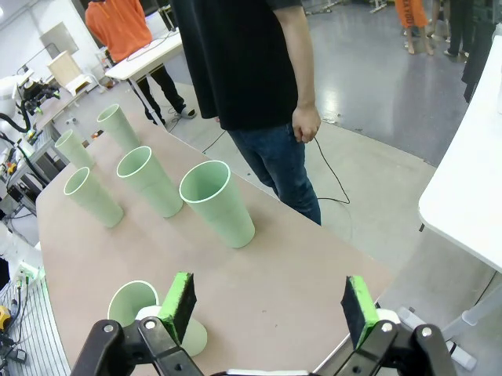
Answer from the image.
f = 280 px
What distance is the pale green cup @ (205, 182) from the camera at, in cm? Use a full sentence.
The z-distance from the camera to the pale green cup @ (205, 182) is 48.9 centimetres.
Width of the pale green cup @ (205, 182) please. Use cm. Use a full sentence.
The span of the pale green cup @ (205, 182) from edge to edge is 7.1 centimetres.
